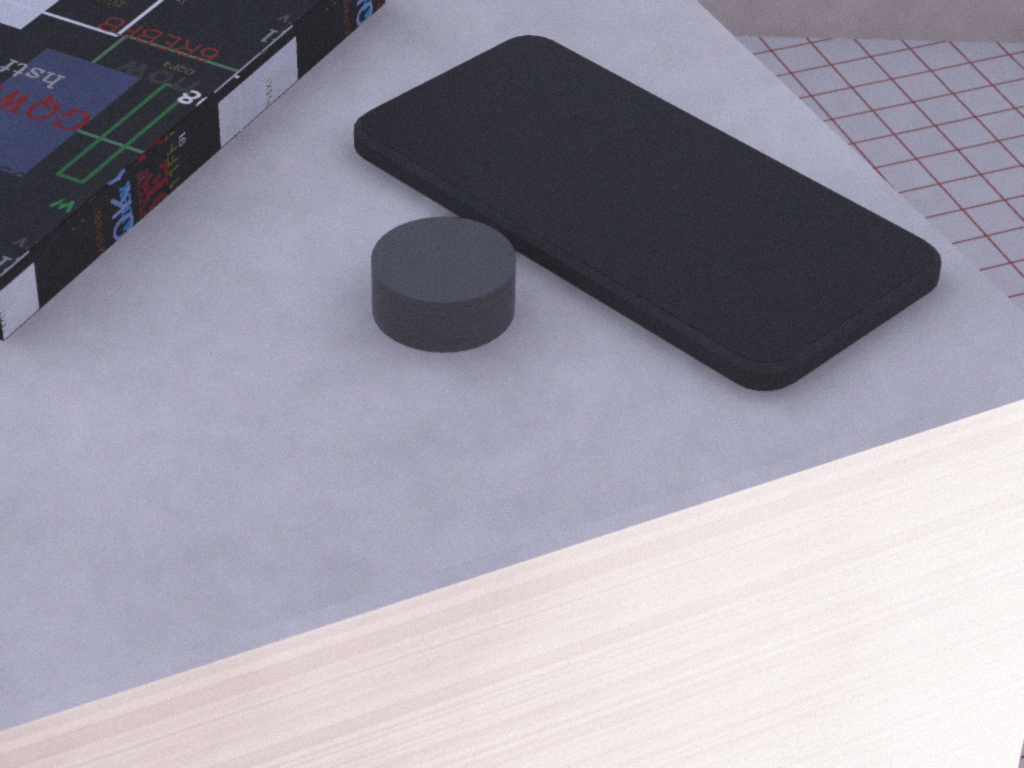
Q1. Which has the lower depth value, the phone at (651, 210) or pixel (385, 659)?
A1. Pixel (385, 659)

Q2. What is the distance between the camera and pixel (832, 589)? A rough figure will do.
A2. 0.63 m

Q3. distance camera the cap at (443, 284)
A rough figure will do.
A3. 0.63 m

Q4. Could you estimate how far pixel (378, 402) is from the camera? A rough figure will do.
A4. 0.62 m

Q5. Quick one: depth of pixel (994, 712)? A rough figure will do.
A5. 0.69 m

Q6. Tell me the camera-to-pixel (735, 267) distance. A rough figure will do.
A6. 0.65 m

